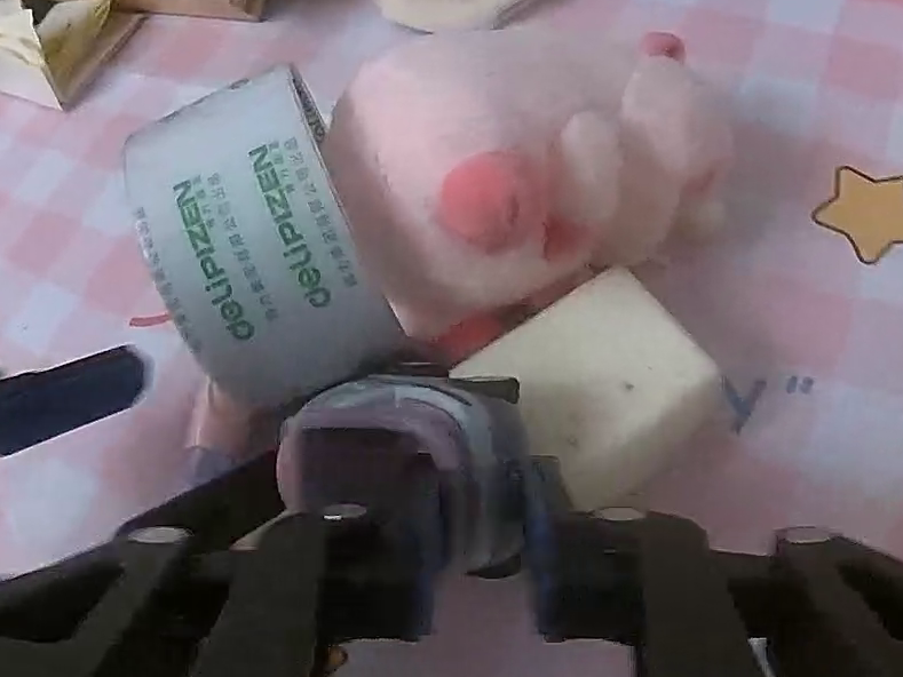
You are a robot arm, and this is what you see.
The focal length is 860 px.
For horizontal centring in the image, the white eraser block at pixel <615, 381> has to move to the left.
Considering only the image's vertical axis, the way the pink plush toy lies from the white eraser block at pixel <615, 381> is up.
